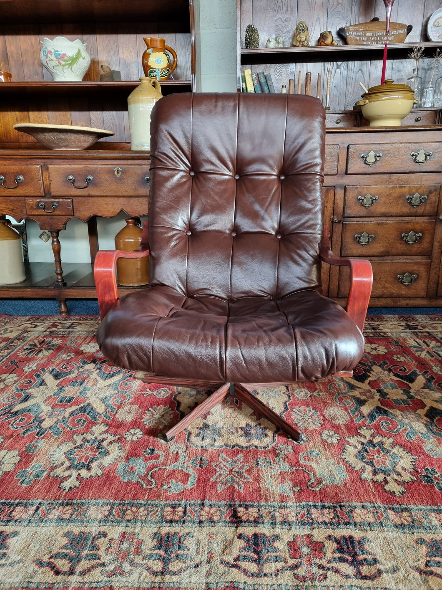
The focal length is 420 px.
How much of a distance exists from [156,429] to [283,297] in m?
0.60

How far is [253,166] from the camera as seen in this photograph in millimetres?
1552

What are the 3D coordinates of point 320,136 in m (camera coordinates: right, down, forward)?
(0.36, -0.57, 1.53)

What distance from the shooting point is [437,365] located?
1648 mm

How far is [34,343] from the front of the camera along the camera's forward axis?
1874mm

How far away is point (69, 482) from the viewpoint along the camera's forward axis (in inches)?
41.6

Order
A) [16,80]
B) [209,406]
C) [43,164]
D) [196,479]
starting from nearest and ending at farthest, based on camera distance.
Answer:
[196,479] < [209,406] < [43,164] < [16,80]

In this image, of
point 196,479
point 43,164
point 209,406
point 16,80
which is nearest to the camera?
point 196,479

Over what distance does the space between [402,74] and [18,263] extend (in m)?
2.37

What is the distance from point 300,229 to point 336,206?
0.65 meters

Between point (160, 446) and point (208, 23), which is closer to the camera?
point (160, 446)

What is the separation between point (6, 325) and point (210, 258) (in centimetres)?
119

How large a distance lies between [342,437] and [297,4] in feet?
7.31

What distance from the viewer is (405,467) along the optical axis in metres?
1.09

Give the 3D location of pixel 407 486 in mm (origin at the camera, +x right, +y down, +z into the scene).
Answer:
(452, 462, 1028)

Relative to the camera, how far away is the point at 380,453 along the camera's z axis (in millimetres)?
1149

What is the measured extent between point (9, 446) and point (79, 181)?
51.7 inches

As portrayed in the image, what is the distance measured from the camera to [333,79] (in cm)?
235

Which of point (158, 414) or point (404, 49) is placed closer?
point (158, 414)

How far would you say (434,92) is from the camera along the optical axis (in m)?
2.29

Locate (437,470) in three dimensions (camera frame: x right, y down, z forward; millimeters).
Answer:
(550, 446, 1080)

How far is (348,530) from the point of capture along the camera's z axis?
0.91 metres

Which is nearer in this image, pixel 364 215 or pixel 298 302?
pixel 298 302
